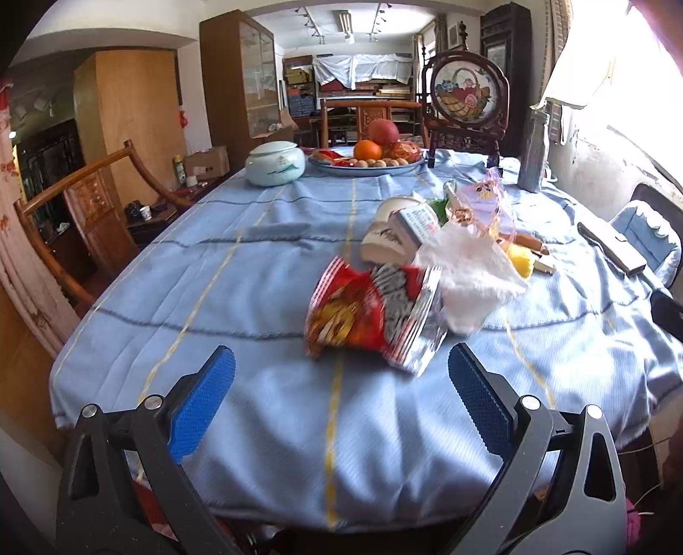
<question>How far is the surface at column 433, row 428 from me, looking through this camera?</question>
<answer>About 12.8 cm</answer>
<question>How far is the surface at column 399, row 62 from me, looking through this camera?</question>
<answer>About 354.9 cm</answer>
<question>How far is the surface at column 186, row 422 from me, looking through this camera?</question>
<answer>About 6.1 cm</answer>
<question>How far is the surface at column 549, row 385 from me, looking through this camera?</question>
<answer>About 13.4 cm</answer>
<question>How far is the surface at column 552, row 305 from me, looking through this camera?</question>
<answer>About 21.3 cm</answer>
<question>How far is the surface at column 195, row 222 from me, looking through this camera?</question>
<answer>About 40.8 cm</answer>
<question>Give the 3D distance separating the surface at column 552, row 305 and the surface at column 399, row 62.</question>
<answer>About 518.5 cm</answer>
